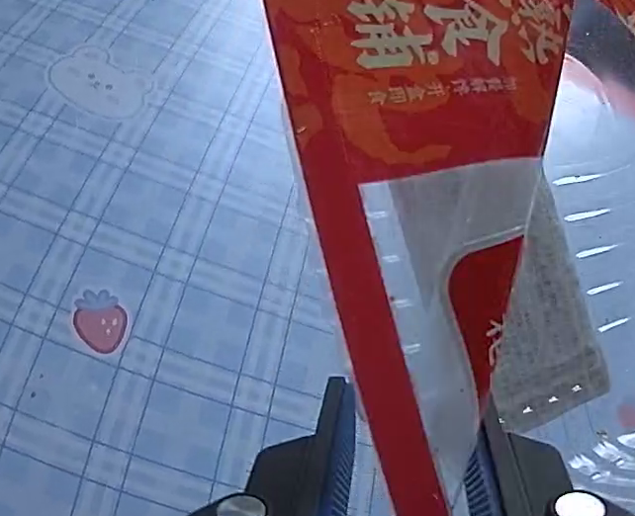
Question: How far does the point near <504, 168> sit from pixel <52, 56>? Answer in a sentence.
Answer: I'd say 31.5 cm.

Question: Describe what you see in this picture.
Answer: A red and clear plastic package with Chinese characters is by your gripper's two dark jaws, above a blue checked cloth printed with a strawberry and a bear, with shiny clear plastic on the right.

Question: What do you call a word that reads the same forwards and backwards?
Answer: A palindrome.

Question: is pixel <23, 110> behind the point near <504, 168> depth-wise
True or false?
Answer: True.

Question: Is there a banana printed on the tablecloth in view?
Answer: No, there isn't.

